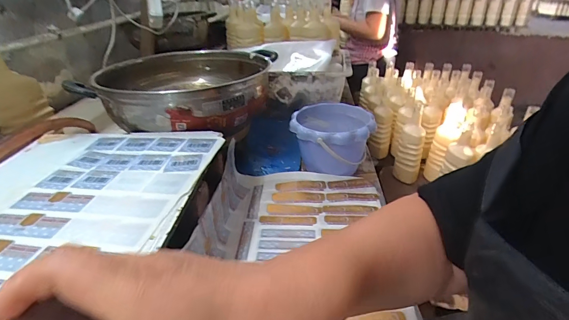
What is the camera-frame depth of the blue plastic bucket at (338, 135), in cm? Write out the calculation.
Edge pixels: (289, 128), (376, 128)
True size across the view ≈ 17.3 cm
Size in pixels = 376 − 289 = 87 px
Focal length ≈ 340 px
Depth = focal length × true size ÷ size in pixels = 340 × 17.3 ÷ 87 = 67.6 cm
